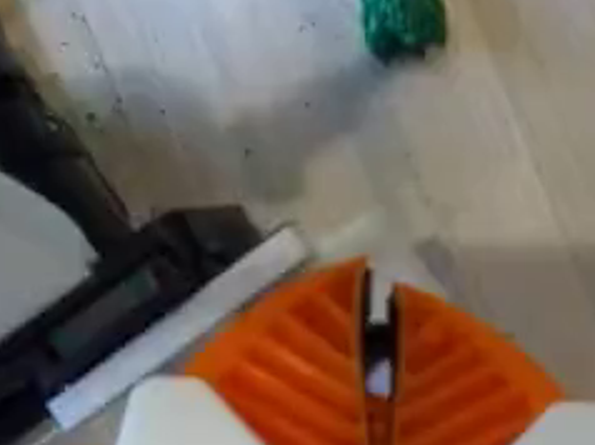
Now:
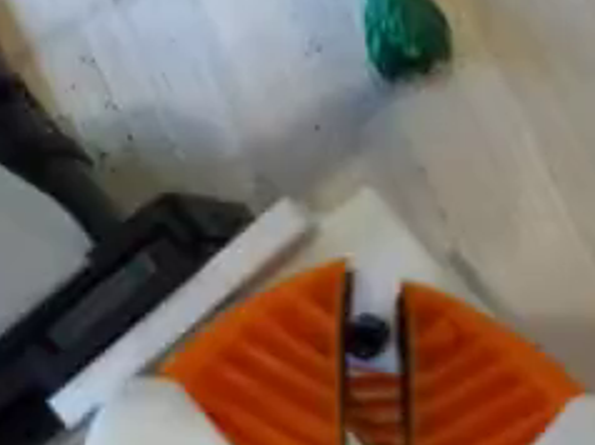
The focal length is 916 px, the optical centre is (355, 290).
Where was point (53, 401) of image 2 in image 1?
[53, 403]
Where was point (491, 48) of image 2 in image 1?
[484, 37]
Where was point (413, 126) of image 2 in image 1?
[404, 110]
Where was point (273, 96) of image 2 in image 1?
[266, 68]
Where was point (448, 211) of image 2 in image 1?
[433, 197]
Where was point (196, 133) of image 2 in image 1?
[186, 101]
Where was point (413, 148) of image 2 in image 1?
[402, 132]
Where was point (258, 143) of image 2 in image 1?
[248, 115]
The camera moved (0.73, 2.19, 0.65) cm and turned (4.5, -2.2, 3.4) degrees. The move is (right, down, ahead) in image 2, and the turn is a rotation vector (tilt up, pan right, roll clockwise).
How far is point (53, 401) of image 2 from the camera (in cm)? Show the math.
In image 1: (53, 403)
Lens distortion: small
Without the rotation = (53, 403) rotated by (-4.5, 2.2, -3.4) degrees = (97, 492)
Parallax in y = 492 - 401 = 91 px
Pixels from centre = 492 - 290 = 202 px
Depth = (focal length · move down - pixels from centre · move ahead) / parallax = (916 · 2.19 - 202 · 0.65) / 91 = (2006.04 - 131.3) / 91 = 1874.74 / 91 = 20.6 cm
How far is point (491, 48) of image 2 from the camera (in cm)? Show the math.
In image 1: (484, 37)
Lens distortion: small
Without the rotation = (484, 37) rotated by (-4.5, 2.2, -3.4) degrees = (504, 104)
Parallax in y = 104 - 48 = 56 px
Pixels from centre = 104 - 290 = -186 px
Depth = (focal length · move down - pixels from centre · move ahead) / parallax = (916 · 2.19 - (-186) · 0.65) / 56 = (2006.04 - (-120.9)) / 56 = 2126.94 / 56 = 38.0 cm
